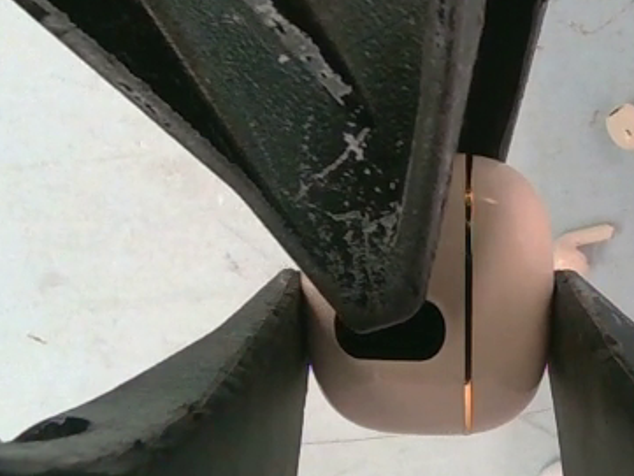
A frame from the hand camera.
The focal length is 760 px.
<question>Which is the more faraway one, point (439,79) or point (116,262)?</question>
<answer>point (116,262)</answer>
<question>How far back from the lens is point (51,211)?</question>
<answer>28.8 centimetres</answer>
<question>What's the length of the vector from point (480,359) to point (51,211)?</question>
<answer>20.3 centimetres</answer>
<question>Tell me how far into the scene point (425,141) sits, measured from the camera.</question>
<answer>8.7 centimetres</answer>
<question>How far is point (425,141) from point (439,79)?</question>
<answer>0.9 centimetres</answer>
